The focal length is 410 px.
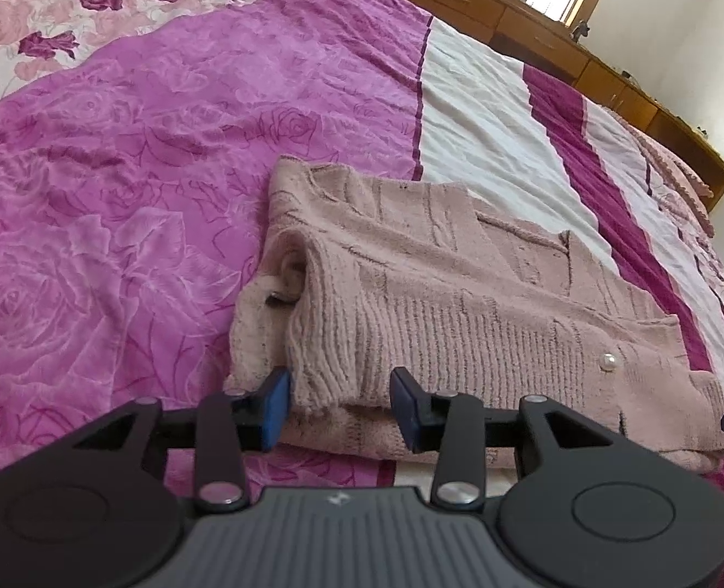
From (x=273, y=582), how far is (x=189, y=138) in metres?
0.324

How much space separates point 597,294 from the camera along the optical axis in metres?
0.382

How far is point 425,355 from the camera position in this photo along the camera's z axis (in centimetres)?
22.1

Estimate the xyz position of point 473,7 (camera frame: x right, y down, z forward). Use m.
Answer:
(0.668, -1.627, 1.847)

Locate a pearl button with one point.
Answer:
(608, 361)

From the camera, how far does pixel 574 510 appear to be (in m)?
0.053

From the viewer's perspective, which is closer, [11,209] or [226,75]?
[11,209]

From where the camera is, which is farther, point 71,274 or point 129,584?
point 71,274

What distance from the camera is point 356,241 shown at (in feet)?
0.923

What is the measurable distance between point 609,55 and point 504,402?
3.194 m

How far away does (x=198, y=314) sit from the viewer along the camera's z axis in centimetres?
20.0

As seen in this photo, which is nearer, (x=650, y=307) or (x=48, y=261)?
(x=48, y=261)

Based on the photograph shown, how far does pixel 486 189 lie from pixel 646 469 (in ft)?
1.360

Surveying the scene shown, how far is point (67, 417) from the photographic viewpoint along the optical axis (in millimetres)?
137

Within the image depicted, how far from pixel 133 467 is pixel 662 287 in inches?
24.86

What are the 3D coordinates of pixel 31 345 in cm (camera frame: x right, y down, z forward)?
(-15.9, 2.7, 14.7)

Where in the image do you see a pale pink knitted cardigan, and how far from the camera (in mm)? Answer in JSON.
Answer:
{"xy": [443, 290], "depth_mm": 263}

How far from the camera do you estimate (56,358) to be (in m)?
0.150

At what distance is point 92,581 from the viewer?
3.5 cm

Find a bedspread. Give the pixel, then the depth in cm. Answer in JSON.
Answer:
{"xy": [88, 213], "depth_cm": 21.2}
